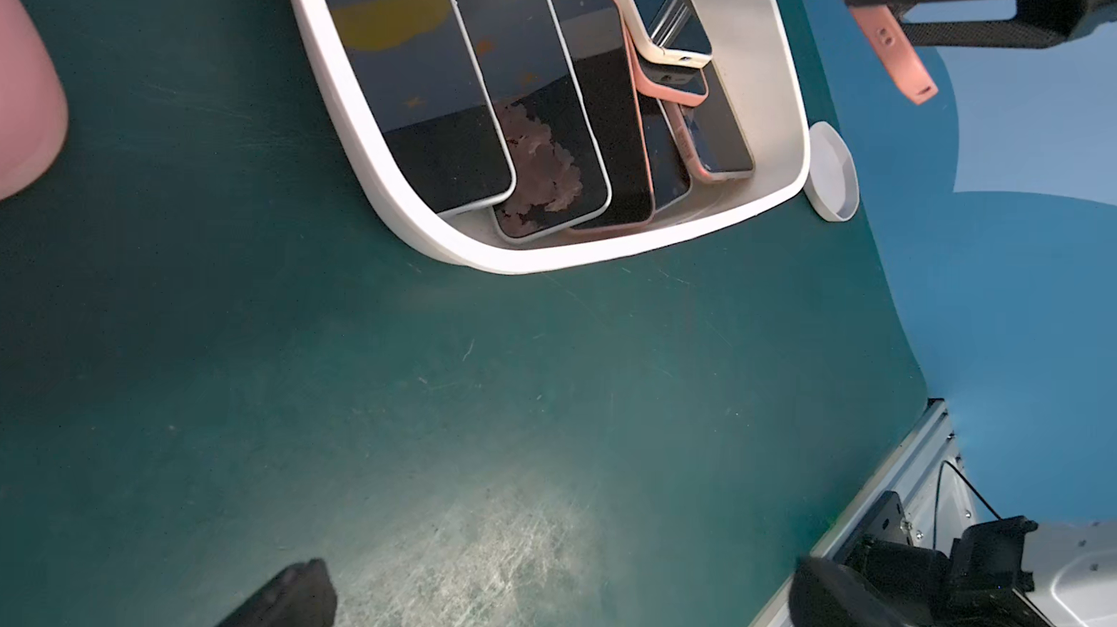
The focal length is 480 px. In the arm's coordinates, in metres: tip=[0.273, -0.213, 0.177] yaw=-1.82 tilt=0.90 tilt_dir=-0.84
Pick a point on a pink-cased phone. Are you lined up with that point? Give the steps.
Pink-cased phone: at (879, 23)
Spot straight below the gripper: (367, 476)
Error right in the picture ≈ 0.140 m
Error up in the picture ≈ 0.169 m
Picture right, in the arm's axes = (cos(yaw), sin(yaw)) = (cos(-1.82), sin(-1.82)) = (-0.247, -0.969)
Picture up, in the arm's axes = (-sin(yaw), cos(yaw)) = (0.969, -0.247)
Move = error right * picture right + error up * picture up = 0.140 * (-0.247, -0.969) + 0.169 * (0.969, -0.247) = (0.129, -0.177) m
Target = tip + move = (0.273, -0.213) + (0.129, -0.177) = (0.402, -0.390) m
Distance to move = sqrt(0.129^2 + (-0.177)^2) = 0.219 m
Lined up (within 0.02 m)? 0.219 >= 0.02, so no
